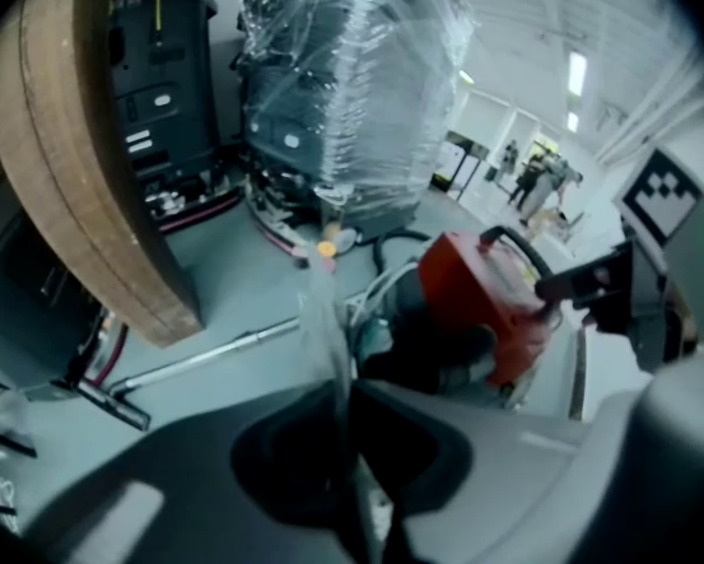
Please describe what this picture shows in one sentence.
The picture shows a gripper's view of an indoor space containing a red machine with a black handle, large dark machines, one of them wrapped in clear plastic, a thick brown beam, and people in the background.
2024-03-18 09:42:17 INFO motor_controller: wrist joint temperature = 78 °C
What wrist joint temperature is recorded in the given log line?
The recorded wrist joint temperature is 78 °C.
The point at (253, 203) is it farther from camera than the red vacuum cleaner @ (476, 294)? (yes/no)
Yes.
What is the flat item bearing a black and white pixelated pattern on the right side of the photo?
It appears to be a fiducial marker.
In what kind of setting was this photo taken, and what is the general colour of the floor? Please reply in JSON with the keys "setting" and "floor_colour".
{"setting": "indoor storage or workshop area", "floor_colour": "grey-green"}
